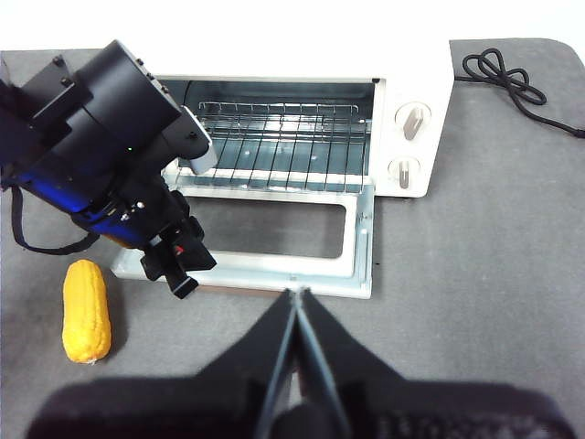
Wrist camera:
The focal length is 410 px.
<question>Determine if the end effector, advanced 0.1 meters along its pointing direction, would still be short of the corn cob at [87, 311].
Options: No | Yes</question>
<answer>Yes</answer>
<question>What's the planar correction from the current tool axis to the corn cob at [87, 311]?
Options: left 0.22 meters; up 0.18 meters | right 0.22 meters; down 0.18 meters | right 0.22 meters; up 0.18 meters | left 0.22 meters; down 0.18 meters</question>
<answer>left 0.22 meters; down 0.18 meters</answer>
